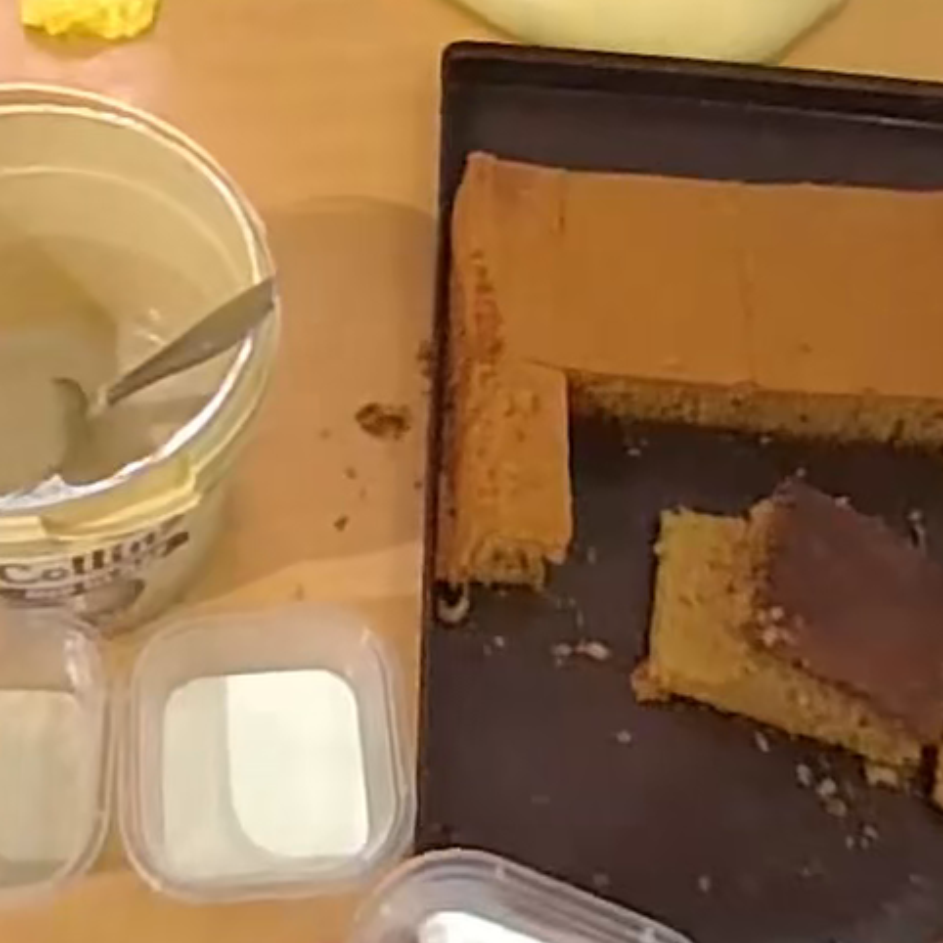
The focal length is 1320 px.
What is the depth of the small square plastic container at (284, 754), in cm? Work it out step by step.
Edge pixels: (119, 765), (412, 765)
Physical size ~ 8.5 cm
Apparent size = 412 - 119 = 293 px
Distance = focal length * physical size / apparent size = 1320 * 8.5 / 293 = 38.3 cm
